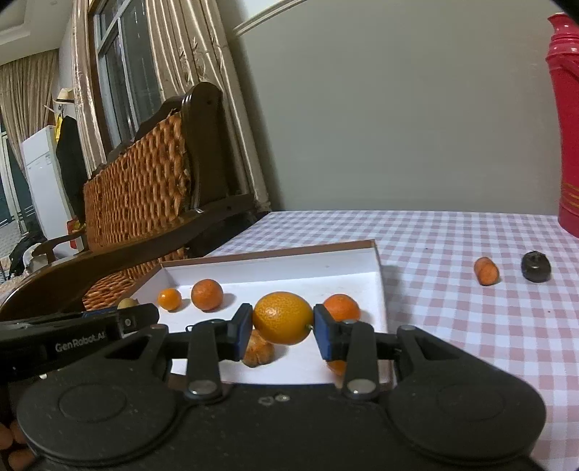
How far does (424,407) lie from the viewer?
0.148ft

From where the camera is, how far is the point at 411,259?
334 millimetres

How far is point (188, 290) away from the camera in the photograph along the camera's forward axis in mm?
398

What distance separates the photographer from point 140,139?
2.857ft

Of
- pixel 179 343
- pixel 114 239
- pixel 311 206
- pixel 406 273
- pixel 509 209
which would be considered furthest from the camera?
pixel 114 239

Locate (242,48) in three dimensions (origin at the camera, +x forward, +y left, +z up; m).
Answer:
(0.607, 0.111, 0.550)

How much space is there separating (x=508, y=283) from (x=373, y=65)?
475mm

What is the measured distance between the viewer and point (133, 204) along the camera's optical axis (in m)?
0.881

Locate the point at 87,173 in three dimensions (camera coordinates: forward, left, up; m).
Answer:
(1.662, 1.541, 0.564)

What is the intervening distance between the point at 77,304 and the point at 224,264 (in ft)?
0.977

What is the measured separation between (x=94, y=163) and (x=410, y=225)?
6.484ft

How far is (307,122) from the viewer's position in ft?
1.981

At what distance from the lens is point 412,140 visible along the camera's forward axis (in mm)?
471

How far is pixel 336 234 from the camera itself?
47.6 centimetres

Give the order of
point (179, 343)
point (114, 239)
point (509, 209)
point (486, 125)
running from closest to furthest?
point (179, 343)
point (486, 125)
point (509, 209)
point (114, 239)

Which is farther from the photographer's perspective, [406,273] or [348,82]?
[348,82]

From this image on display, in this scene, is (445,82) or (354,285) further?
(445,82)

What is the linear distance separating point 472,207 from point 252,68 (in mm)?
641

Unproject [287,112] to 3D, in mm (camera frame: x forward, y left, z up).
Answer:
(625, -13, 332)

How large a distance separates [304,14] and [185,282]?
2.108 feet

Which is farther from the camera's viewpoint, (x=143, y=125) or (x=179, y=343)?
(x=143, y=125)

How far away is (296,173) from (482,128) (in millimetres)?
470

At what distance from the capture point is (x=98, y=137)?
1.483 m
